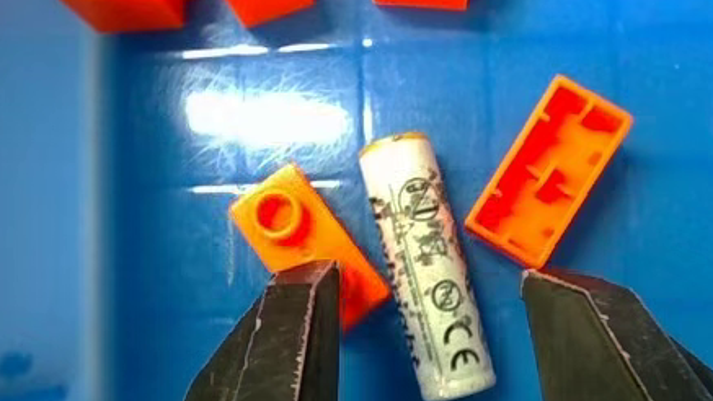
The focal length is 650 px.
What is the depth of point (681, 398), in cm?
7.0
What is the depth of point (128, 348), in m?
0.125
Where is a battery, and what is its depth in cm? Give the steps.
Position in the image: (400, 167)
Edge pixels: (391, 137), (462, 397)
Apparent size = √((462 − 391)² + (397 − 137)²) = 270 px
Physical size ≈ 4.8 cm
Depth = focal length × physical size ÷ apparent size = 650 × 4.8 ÷ 270 = 11.6 cm
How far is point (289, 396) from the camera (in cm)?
6.8
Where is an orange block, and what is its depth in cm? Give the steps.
Position in the image: (575, 132)
Edge pixels: (499, 250), (596, 95)
Apparent size = √((596 − 499)² + (250 − 95)²) = 183 px
Physical size ≈ 3.2 cm
Depth = focal length × physical size ÷ apparent size = 650 × 3.2 ÷ 183 = 11.4 cm
